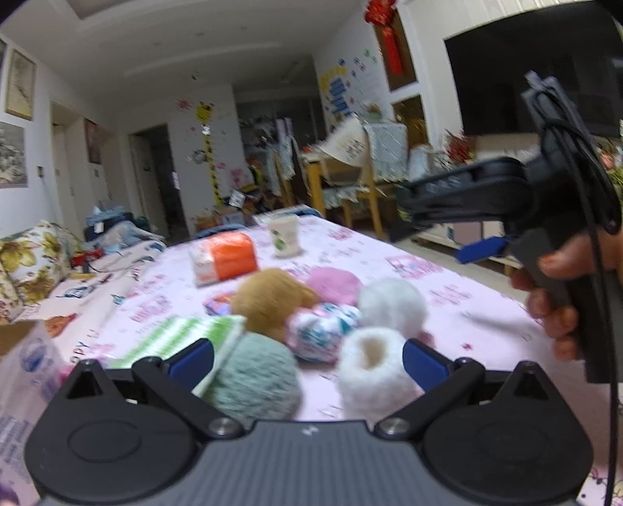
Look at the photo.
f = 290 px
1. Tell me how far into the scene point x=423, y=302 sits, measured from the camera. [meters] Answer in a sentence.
Along the camera's viewing axis, point x=423, y=302 is 0.229 m out.
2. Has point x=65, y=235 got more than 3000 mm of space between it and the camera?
No
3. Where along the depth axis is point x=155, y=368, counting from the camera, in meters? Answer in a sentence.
The camera sees point x=155, y=368 at a depth of 0.084 m.
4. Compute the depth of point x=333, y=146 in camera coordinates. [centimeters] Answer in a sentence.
The distance between the lens and point x=333, y=146 is 175.5 cm.
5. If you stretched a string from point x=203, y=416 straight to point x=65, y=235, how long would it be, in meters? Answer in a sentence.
Between point x=203, y=416 and point x=65, y=235, the distance is 1.879 m.
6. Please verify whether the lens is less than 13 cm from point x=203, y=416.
Yes
